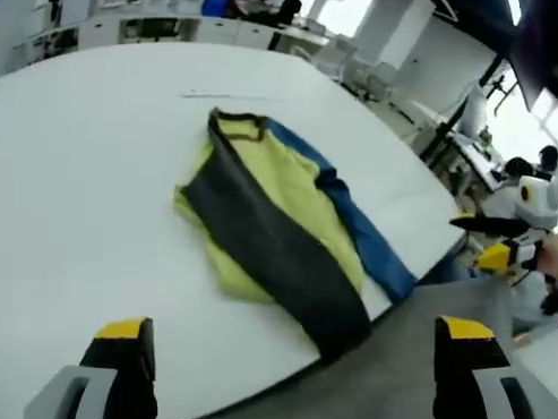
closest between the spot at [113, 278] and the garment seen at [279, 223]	The spot at [113, 278]
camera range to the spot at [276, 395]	207 mm
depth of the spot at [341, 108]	781 mm
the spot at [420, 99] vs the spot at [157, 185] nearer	The spot at [157, 185]
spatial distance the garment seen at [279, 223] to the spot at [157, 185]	183 mm
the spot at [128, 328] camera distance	76 mm
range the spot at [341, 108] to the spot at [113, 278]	821 mm
